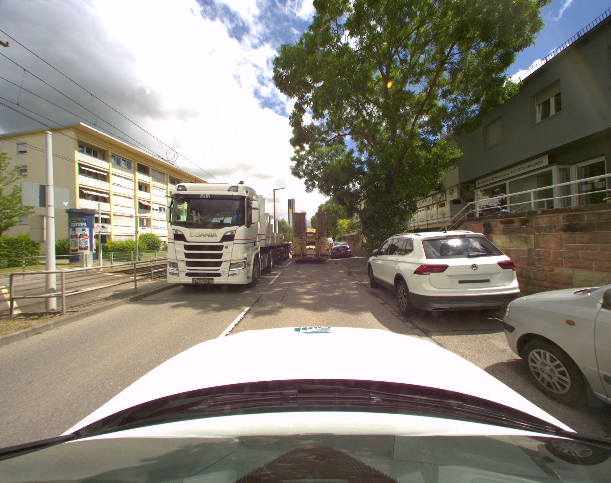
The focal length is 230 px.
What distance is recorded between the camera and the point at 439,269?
12.7ft

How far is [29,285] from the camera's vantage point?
958cm

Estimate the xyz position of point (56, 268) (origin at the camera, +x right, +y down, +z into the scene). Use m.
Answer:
(-5.78, 0.64, 5.21)

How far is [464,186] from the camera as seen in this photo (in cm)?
1485

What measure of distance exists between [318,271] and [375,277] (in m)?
4.95

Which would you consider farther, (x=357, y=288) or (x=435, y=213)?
(x=435, y=213)

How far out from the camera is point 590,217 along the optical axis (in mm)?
3679

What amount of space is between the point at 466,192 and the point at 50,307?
1925 cm

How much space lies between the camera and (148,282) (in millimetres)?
8744

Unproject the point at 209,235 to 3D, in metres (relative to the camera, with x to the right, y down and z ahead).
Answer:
(-2.99, -0.13, 6.83)

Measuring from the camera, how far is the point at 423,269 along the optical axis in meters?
3.93

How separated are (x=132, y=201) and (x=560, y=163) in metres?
42.2

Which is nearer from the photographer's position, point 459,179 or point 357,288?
point 357,288

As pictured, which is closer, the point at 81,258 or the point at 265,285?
the point at 265,285

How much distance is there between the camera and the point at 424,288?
3.92 meters

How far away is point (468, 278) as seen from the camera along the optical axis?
3877mm

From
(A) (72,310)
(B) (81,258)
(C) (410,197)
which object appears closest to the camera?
(A) (72,310)

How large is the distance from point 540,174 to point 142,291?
1678 cm

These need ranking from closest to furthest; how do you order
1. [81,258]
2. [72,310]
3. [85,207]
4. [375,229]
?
[72,310] → [375,229] → [81,258] → [85,207]

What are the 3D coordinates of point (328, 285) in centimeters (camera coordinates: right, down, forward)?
(64, 154, 797)

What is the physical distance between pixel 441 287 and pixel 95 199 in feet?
127

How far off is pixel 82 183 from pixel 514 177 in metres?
38.6

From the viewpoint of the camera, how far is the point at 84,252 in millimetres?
15775
